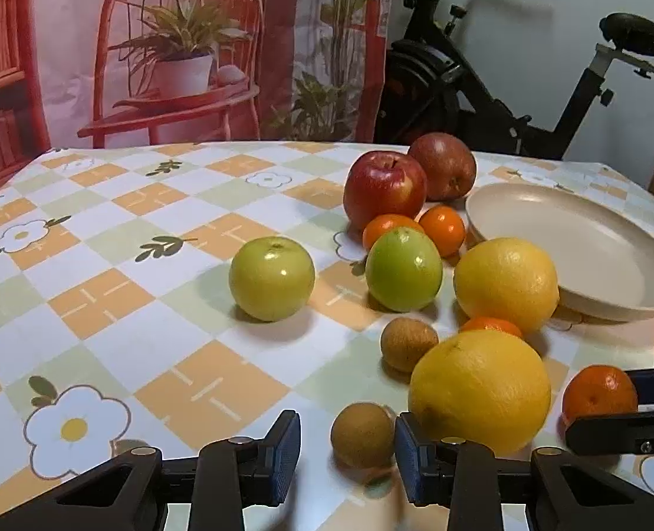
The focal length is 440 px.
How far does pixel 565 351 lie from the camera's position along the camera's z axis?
235 mm

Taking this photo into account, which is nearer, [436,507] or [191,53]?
[436,507]

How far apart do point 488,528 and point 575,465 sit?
0.035 meters

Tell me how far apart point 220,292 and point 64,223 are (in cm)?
18.7

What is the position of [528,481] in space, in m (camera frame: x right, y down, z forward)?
(0.048, 0.050, 0.088)

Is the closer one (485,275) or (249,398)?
(249,398)

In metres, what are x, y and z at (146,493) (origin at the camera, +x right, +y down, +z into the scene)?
(-0.037, 0.045, 0.075)

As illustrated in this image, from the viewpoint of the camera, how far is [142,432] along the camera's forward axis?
17.6 cm

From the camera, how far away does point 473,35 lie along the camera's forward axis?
141.9 centimetres

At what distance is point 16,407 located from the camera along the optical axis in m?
0.176

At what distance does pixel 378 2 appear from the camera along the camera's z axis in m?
1.160

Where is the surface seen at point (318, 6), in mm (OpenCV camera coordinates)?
(-29, -681, 1016)

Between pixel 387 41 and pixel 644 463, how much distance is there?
4.813ft

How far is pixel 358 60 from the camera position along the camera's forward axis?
47.98 inches

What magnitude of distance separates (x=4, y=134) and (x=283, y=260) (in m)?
0.677

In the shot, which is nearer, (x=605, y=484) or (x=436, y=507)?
(x=605, y=484)

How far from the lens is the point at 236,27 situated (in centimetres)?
87.5

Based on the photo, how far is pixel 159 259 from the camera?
29.3cm

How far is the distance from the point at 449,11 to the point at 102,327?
4.465 ft

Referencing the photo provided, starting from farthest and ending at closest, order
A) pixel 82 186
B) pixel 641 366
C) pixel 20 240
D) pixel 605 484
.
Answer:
pixel 82 186 → pixel 20 240 → pixel 641 366 → pixel 605 484

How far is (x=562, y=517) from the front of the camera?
58 mm

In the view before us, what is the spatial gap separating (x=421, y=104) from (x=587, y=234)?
1.108 metres

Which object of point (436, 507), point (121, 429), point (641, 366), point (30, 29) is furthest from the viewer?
point (30, 29)
